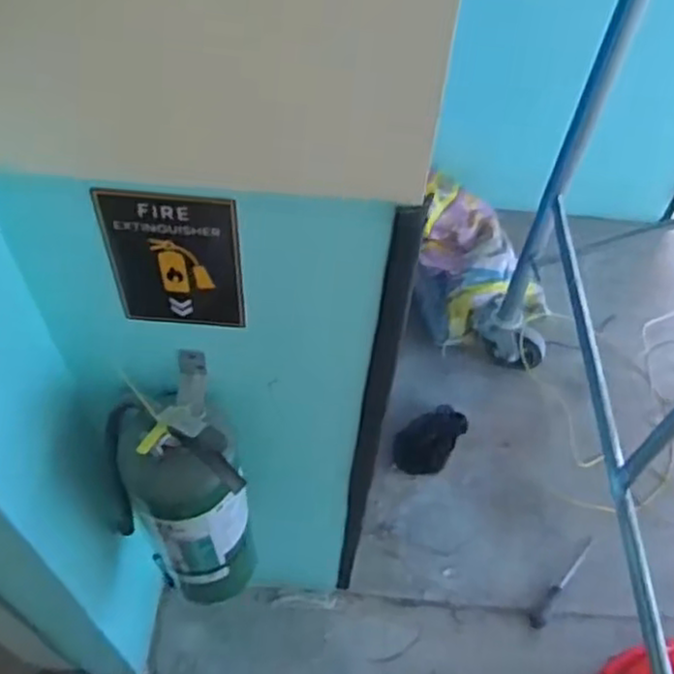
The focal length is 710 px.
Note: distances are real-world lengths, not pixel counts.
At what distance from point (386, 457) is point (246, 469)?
13.76 inches

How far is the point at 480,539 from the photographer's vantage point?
150.6cm

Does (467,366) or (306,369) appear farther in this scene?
(467,366)

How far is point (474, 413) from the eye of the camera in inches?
65.36

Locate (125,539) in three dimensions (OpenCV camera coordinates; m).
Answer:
(-0.339, 0.320, 1.170)

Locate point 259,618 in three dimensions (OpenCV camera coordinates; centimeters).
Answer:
(-15.0, 53.4, 141.9)

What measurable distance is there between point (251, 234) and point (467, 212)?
0.785 m

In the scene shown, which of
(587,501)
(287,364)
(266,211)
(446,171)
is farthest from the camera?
(446,171)

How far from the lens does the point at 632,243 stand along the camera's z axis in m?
1.983

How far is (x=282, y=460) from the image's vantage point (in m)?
1.416

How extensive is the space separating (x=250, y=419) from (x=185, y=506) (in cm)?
57.4

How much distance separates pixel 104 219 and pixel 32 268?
5.89 inches

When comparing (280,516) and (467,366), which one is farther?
(467,366)

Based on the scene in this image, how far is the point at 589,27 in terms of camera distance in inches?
58.04

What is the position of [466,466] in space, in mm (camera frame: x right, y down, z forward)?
(285, 279, 1596)

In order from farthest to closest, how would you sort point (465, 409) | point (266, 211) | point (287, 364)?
point (465, 409) → point (287, 364) → point (266, 211)

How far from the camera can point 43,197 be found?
0.677 metres

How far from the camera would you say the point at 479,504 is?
1549 mm

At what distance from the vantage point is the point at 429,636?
55.82 inches

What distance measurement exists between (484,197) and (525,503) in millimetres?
777

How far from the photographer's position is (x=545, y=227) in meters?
1.408

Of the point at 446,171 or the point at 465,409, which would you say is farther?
the point at 446,171

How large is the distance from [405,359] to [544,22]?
0.843 m
